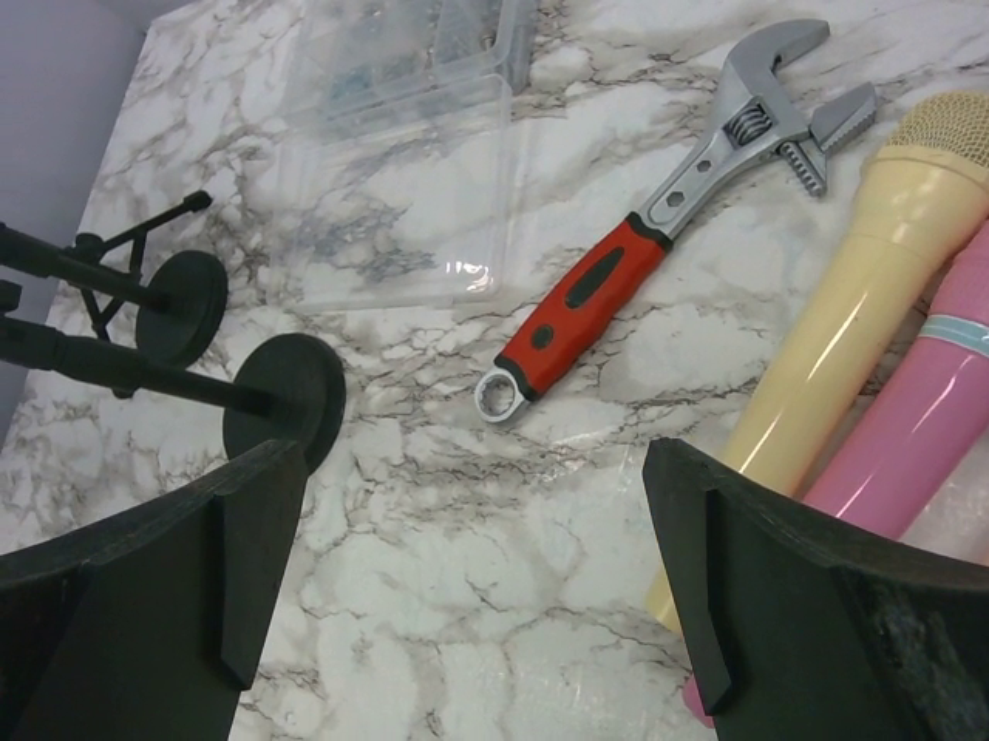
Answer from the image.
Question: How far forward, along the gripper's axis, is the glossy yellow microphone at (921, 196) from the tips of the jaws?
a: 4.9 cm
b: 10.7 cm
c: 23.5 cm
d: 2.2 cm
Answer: b

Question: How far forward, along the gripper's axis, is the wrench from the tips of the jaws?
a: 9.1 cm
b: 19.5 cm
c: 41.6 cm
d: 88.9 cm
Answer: b

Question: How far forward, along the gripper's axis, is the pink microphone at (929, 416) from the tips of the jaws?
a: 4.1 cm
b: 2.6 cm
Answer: a

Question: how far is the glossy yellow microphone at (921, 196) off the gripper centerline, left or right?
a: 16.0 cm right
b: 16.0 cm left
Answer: a

